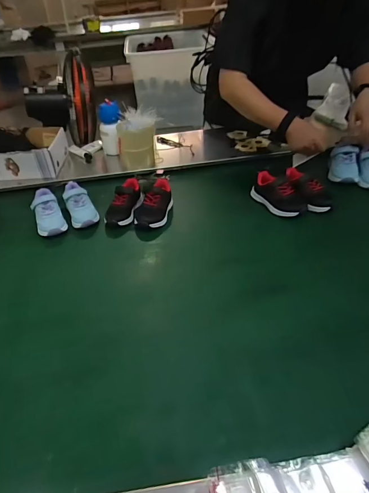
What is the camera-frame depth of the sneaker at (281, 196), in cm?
79.5
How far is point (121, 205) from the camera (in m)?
0.786
